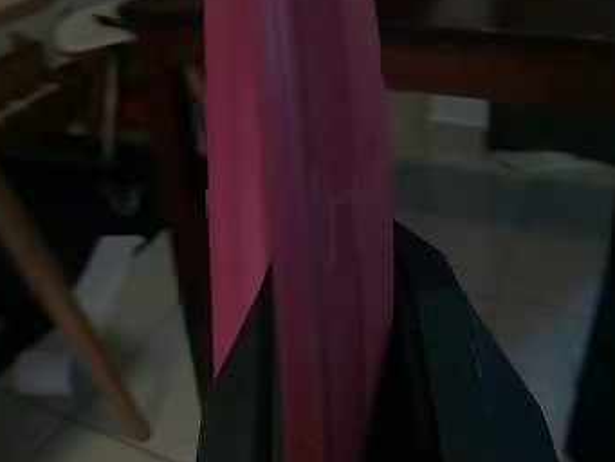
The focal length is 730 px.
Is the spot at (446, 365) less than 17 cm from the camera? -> Yes
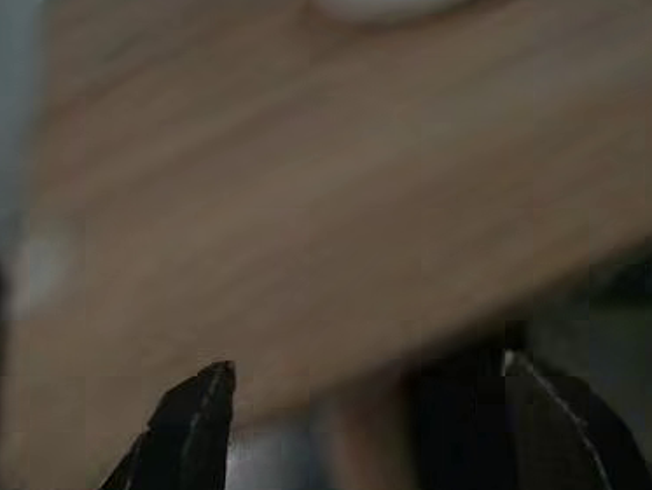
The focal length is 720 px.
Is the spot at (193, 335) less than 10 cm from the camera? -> No
